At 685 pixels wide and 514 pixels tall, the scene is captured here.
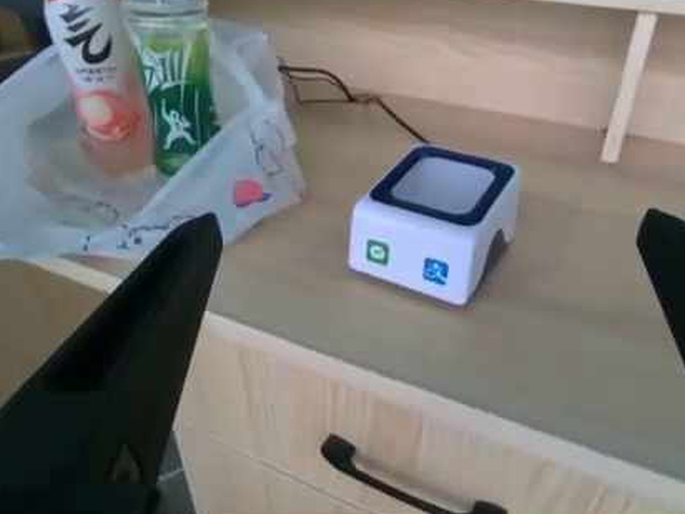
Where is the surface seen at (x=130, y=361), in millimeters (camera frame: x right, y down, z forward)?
(-31, 15, 82)

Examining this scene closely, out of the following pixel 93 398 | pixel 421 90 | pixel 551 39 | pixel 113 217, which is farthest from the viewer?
pixel 421 90

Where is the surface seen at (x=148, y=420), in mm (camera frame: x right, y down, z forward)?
(-30, 25, 88)

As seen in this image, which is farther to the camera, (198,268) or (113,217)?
(113,217)

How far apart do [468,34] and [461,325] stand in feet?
1.54

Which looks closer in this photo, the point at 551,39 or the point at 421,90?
the point at 551,39

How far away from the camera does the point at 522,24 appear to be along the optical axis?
2.112 ft

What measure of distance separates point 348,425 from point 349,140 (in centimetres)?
36.4

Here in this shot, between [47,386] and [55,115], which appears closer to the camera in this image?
[47,386]

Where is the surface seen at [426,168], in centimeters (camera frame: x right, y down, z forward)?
(6.6, -6.8, 42.2)

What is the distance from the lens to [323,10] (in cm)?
76.8

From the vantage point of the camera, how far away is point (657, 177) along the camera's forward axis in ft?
1.81

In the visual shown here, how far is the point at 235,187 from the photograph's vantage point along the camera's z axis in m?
0.45

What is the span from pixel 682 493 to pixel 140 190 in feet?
1.60

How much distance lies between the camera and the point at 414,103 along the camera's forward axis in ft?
2.44

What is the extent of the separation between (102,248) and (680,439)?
398 mm

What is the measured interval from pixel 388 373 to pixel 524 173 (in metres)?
0.33

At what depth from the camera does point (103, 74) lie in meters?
0.51

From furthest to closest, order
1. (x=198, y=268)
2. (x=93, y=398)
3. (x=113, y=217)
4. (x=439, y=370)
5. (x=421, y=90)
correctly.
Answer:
(x=421, y=90) > (x=113, y=217) > (x=439, y=370) > (x=198, y=268) > (x=93, y=398)

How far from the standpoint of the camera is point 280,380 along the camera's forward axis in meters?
0.38

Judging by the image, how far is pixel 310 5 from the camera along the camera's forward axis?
77.3 centimetres

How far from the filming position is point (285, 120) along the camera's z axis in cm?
51.4

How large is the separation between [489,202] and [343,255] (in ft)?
0.41
